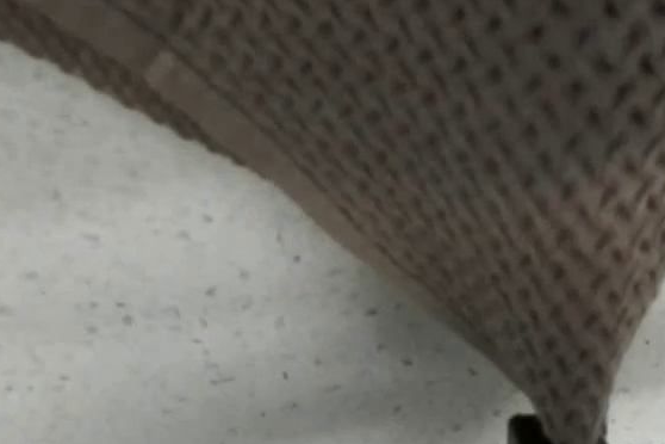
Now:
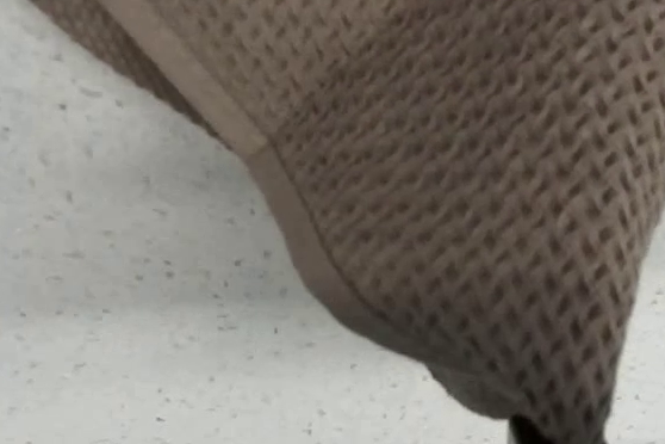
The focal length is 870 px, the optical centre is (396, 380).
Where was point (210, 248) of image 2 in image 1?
[168, 278]
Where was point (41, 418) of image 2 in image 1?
out of view
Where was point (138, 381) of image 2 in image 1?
out of view
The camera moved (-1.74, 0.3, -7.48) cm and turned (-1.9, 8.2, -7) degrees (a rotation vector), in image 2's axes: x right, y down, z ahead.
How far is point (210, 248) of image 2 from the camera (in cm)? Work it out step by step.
Match in image 1: (168, 278)
Lens distortion: small
Corrected for the turn = (168, 278) rotated by (1.9, -8.2, 7) degrees = (45, 206)
Disparity in x = 45 − 210 = -165 px
Pixels from centre = 45 − 396 = -351 px
Depth = (focal length × move right − pixels from centre × move ahead) / disparity = (870 × (-1.74) − (-351) × (-7.48)) / (-165) = (-1513.8 − 2625.48) / (-165) = -4139.28 / (-165) = 25.1 cm
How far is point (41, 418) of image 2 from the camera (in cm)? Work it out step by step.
Match in image 1: out of view, so can't triangulate
Estimated depth ≈ 31.5 cm
